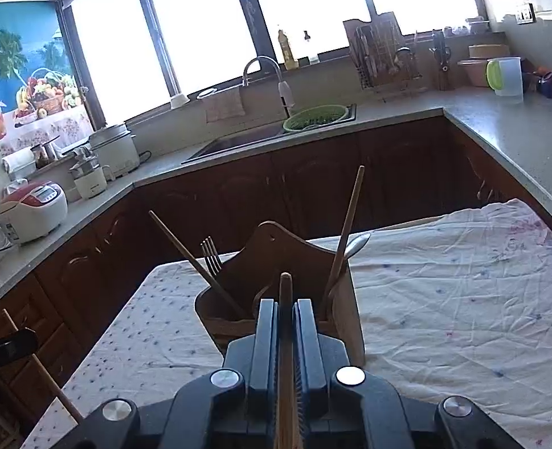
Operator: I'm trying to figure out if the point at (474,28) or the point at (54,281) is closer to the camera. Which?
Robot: The point at (54,281).
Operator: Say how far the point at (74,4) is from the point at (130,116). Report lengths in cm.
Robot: 105 centimetres.
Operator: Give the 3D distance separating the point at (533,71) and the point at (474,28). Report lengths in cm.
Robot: 48 centimetres.
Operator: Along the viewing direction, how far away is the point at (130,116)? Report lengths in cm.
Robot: 227 centimetres.
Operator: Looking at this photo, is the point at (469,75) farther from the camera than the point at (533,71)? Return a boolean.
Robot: True
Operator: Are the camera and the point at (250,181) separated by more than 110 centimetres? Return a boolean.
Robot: True
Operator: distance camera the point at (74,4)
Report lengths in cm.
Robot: 193 centimetres.
